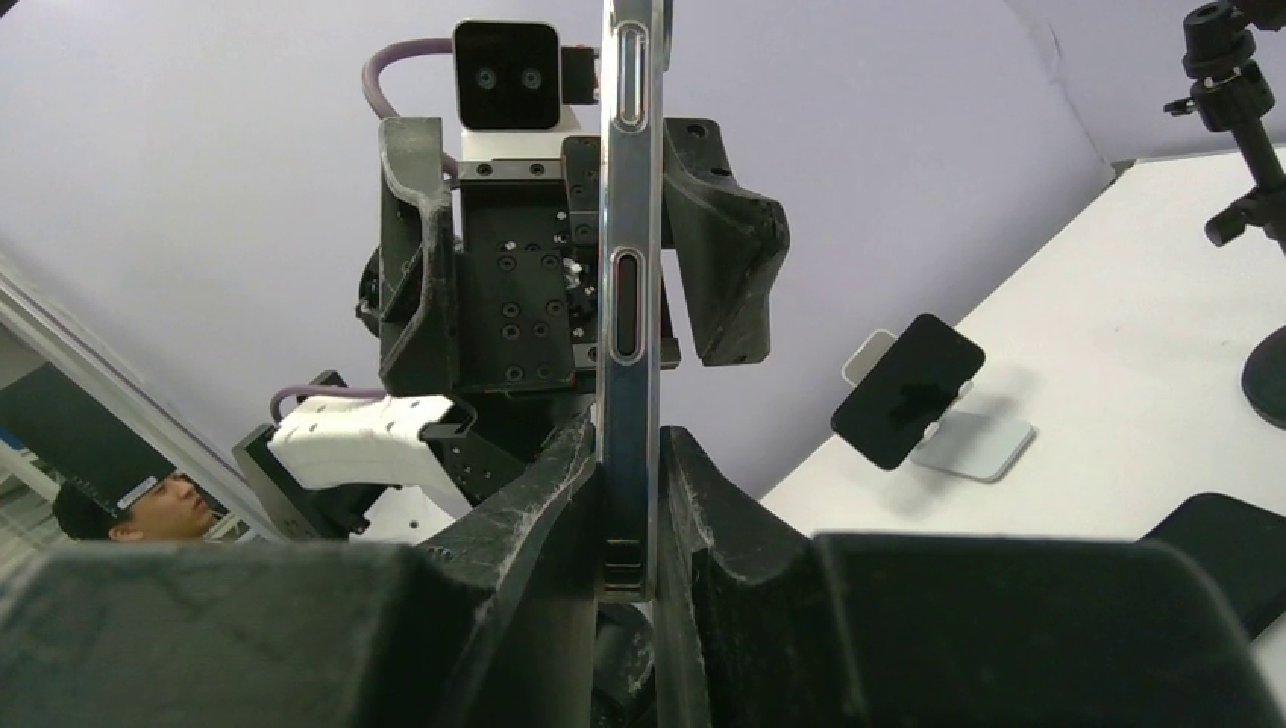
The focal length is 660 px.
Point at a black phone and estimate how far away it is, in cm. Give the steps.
Location: (900, 401)
Edges: (857, 449), (956, 332)
Size in the image = sqrt((956 - 857)^2 + (449 - 332)^2) = 153 px
Actual size ≈ 14.1 cm
Depth = focal length * actual size / size in the image = 660 * 14.1 / 153 = 60.8 cm
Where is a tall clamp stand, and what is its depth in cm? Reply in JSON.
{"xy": [1230, 99], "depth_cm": 33.4}
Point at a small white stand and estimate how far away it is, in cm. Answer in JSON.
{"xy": [971, 448], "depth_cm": 58.2}
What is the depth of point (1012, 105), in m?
0.784
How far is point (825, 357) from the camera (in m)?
0.817
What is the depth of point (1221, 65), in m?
0.326
